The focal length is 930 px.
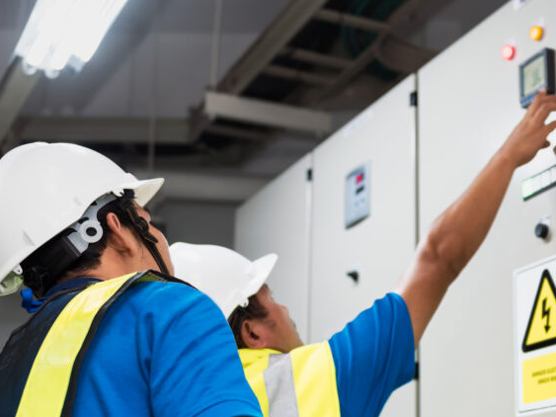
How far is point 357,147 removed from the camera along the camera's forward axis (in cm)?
301

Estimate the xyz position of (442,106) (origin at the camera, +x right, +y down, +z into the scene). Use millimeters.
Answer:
(454, -282, 2539)

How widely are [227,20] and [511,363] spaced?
2749 millimetres

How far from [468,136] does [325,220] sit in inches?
34.9

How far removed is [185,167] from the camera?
4.78 meters

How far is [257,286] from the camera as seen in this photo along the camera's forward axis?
2.05 meters

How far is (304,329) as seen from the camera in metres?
3.23

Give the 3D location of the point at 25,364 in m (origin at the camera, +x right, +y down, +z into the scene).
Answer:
(-0.30, 0.18, 1.12)

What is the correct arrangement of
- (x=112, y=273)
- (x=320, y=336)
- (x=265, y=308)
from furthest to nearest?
(x=320, y=336) > (x=265, y=308) > (x=112, y=273)

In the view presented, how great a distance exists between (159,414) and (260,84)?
3.23 meters

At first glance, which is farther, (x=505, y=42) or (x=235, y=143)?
(x=235, y=143)

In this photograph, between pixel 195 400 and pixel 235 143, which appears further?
pixel 235 143

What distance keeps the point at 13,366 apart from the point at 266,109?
109 inches

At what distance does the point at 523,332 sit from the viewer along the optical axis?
6.75 ft

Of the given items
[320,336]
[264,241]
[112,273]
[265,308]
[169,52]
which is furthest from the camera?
[169,52]

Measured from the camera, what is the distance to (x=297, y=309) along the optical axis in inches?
130

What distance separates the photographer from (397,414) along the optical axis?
2537mm

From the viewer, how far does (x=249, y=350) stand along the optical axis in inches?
73.2

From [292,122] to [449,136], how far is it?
1451 mm

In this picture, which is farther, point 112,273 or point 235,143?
point 235,143

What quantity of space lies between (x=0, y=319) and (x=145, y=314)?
11.7ft

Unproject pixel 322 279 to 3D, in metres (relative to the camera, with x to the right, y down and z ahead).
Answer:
(0.15, 0.24, 3.14)

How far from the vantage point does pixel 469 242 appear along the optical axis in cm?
192
